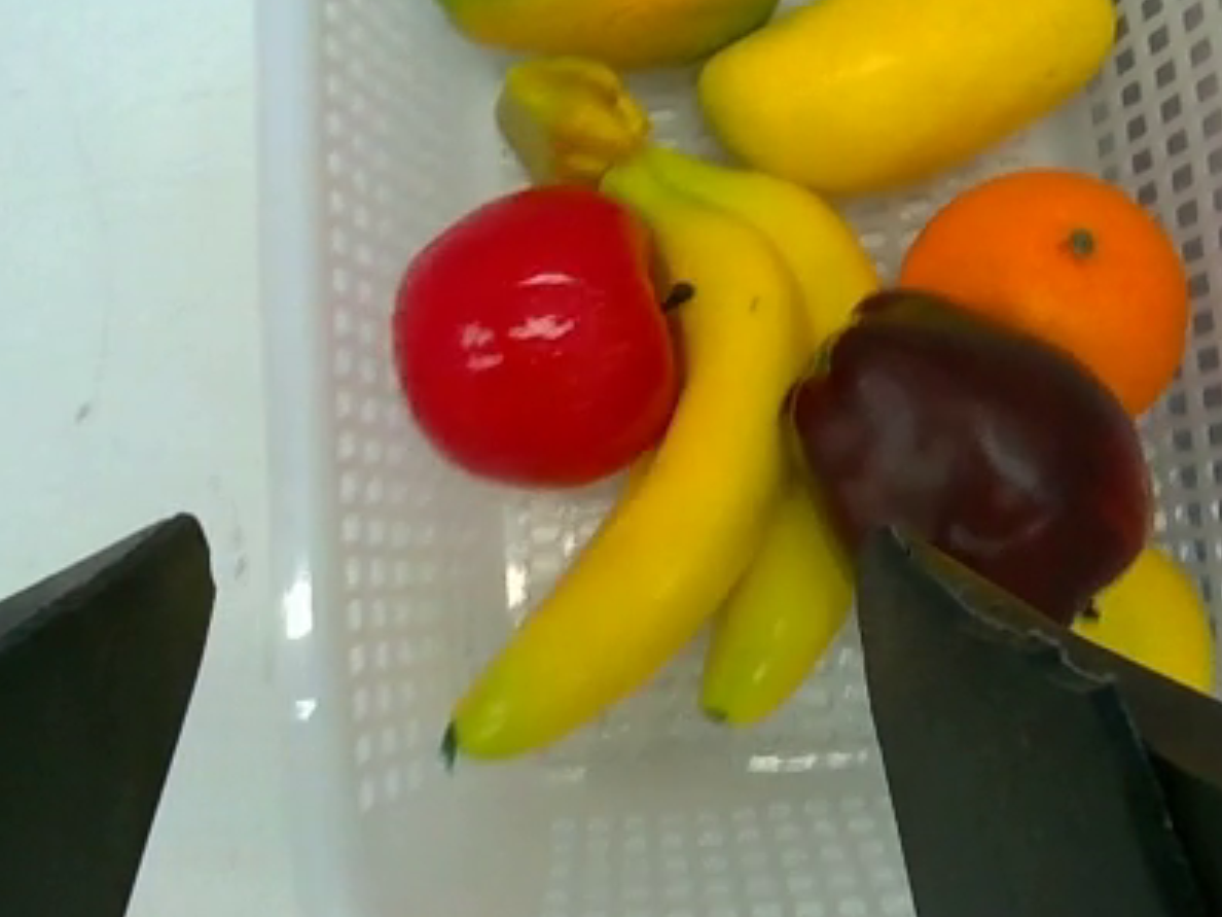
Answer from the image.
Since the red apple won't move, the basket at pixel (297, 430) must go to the right in the image to meet it.
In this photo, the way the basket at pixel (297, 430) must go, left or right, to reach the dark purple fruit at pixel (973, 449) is right.
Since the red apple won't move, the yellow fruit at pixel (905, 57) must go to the left in the image to meet it.
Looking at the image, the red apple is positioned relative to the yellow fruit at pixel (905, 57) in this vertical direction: down.
